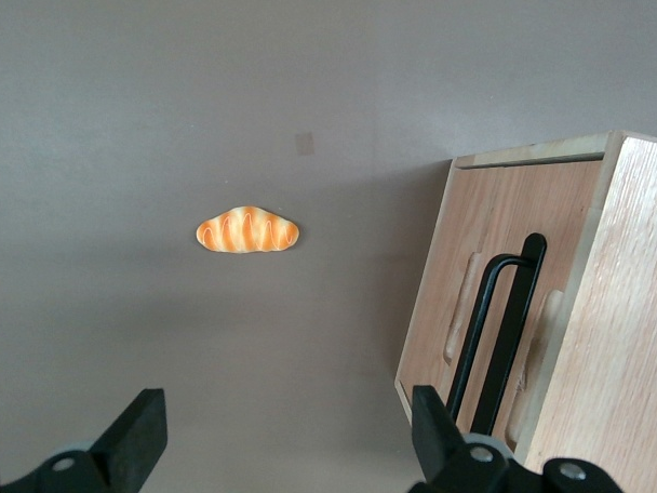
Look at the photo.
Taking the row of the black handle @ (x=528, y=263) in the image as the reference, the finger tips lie below it.
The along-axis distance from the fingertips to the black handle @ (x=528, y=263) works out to 6.4 inches.
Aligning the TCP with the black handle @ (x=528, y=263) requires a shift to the right.
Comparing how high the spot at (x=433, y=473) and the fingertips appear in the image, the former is lower.
